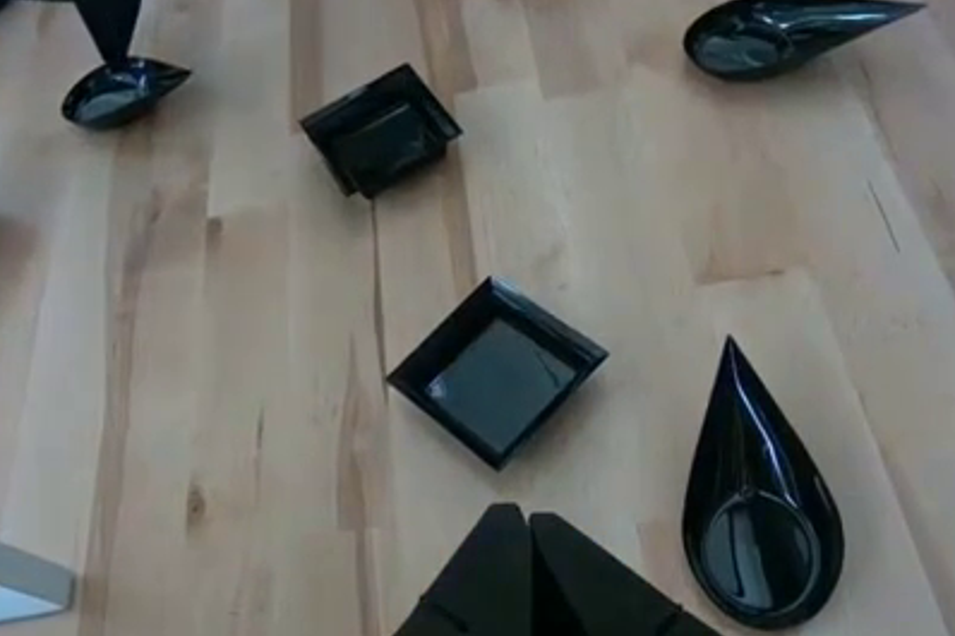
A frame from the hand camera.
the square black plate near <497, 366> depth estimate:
30.7 centimeters
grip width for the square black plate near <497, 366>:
6.2 centimeters
